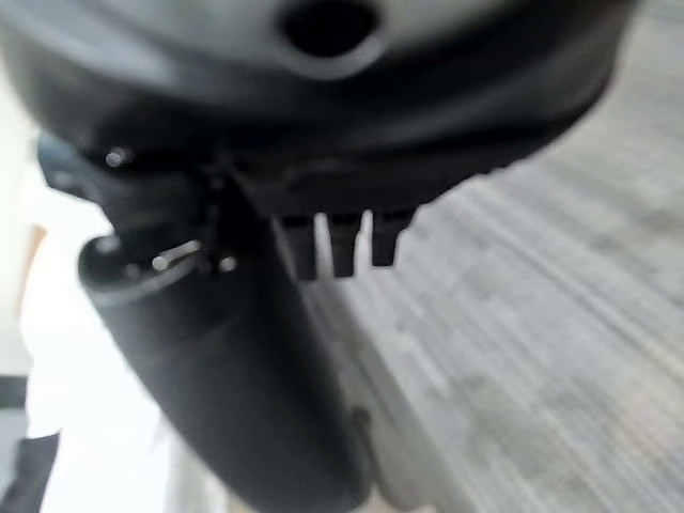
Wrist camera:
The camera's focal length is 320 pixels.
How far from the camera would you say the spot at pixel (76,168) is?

5.7 centimeters

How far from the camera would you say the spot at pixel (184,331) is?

7.8 centimeters

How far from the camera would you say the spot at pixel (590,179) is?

64.6 centimeters

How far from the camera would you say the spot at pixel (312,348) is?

9.9 centimeters

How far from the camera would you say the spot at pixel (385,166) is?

6.1 centimeters

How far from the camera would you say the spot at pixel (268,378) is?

9.1 centimeters

